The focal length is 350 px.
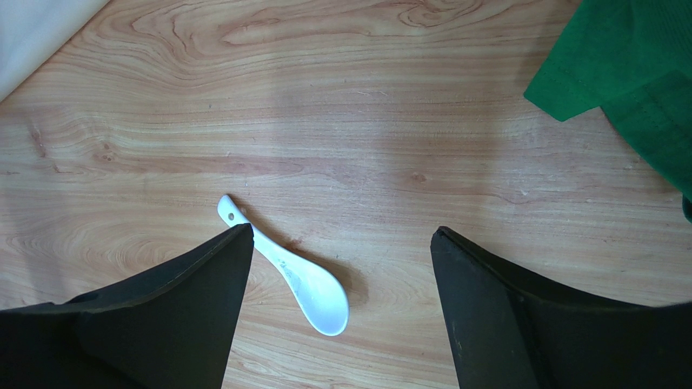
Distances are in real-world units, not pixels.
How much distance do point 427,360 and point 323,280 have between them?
0.100 m

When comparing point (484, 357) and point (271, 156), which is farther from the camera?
point (271, 156)

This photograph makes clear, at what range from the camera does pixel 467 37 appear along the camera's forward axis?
7.75 inches

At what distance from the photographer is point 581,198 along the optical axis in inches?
7.84

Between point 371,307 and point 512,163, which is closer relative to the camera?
point 512,163

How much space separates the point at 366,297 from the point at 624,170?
0.180 m

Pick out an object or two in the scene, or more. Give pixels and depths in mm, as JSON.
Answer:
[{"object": "spoon", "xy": [297, 275], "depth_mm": 269}]

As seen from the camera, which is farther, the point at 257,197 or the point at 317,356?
the point at 317,356

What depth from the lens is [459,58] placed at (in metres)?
0.201

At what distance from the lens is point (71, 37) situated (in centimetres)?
28.9

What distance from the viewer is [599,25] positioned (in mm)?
159

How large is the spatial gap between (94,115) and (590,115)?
1.224 ft

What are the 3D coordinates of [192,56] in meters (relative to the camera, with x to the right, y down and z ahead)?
(-0.110, -0.102, 0.257)

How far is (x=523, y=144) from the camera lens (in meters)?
0.202

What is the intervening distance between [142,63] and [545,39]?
28.2cm

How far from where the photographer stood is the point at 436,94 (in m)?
0.210

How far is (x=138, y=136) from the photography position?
0.967ft

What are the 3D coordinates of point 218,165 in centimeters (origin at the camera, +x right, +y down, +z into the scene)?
(-9.8, -2.2, 27.6)
